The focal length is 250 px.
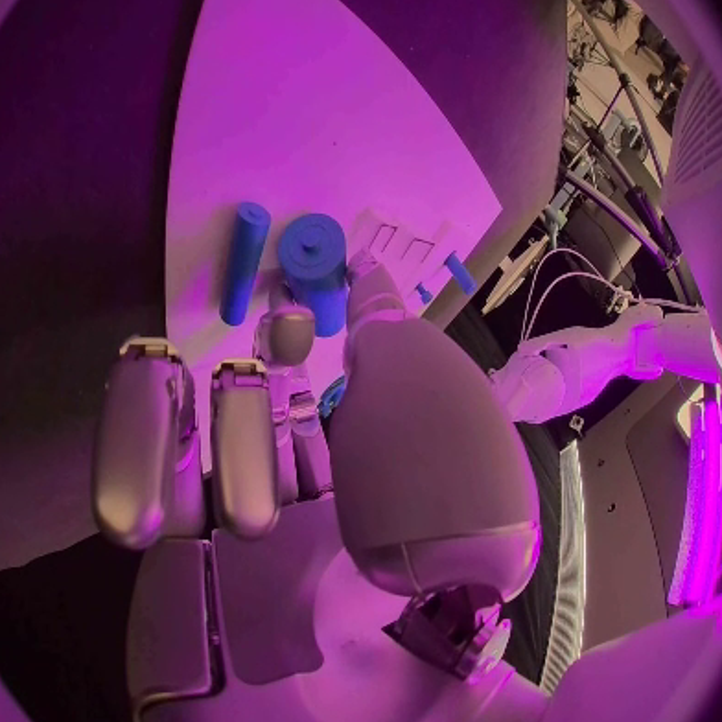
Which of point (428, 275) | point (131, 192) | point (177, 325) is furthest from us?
point (428, 275)

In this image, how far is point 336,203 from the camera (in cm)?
12.0

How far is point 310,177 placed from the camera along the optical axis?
9.8 cm

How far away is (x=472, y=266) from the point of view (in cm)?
42.7

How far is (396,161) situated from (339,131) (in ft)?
0.15

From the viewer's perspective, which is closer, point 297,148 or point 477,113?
point 297,148

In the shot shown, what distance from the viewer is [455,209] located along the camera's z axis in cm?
21.1

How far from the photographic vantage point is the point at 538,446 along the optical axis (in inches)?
77.86

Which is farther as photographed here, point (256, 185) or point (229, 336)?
point (229, 336)

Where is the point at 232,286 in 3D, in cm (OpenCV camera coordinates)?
(-5.6, -2.7, 9.8)

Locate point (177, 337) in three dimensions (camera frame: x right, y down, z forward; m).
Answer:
(-0.096, -0.009, 0.107)

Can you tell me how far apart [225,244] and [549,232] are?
5.354 ft

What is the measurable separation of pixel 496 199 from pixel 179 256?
13.44 inches

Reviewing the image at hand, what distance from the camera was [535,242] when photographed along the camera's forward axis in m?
1.25

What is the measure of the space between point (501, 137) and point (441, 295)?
0.873 ft

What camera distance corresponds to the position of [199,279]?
95 mm

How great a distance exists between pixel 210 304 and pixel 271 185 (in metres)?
0.06

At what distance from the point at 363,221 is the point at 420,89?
0.07 metres

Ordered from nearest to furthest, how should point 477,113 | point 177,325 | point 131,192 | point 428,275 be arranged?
point 131,192, point 177,325, point 477,113, point 428,275

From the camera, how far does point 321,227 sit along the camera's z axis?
116 millimetres

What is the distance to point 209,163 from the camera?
64mm

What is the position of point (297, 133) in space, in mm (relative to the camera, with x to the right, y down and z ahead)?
(-23, -71, 78)

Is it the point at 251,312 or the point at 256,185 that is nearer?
the point at 256,185
